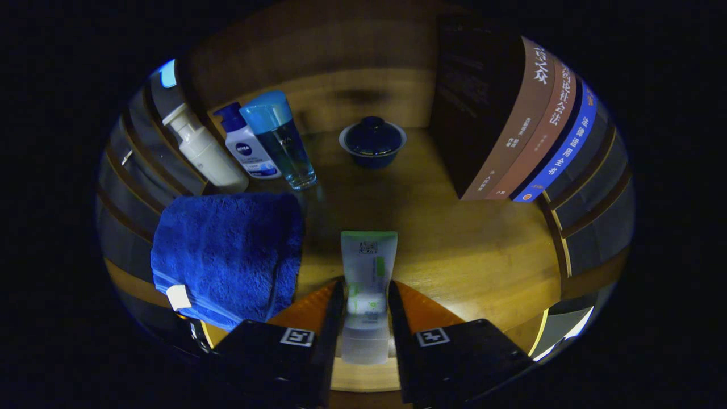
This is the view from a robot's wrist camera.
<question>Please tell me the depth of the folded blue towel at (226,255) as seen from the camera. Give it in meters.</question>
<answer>0.113 meters</answer>
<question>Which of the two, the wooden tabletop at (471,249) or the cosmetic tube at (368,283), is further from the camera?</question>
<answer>The wooden tabletop</answer>
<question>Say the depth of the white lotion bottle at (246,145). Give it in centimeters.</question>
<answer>16.1 centimeters</answer>
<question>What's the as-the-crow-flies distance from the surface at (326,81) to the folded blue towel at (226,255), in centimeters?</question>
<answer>25.7 centimeters</answer>
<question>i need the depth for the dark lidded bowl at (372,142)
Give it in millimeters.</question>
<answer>179 millimeters</answer>
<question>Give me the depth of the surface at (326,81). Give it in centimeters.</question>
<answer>18.4 centimeters</answer>
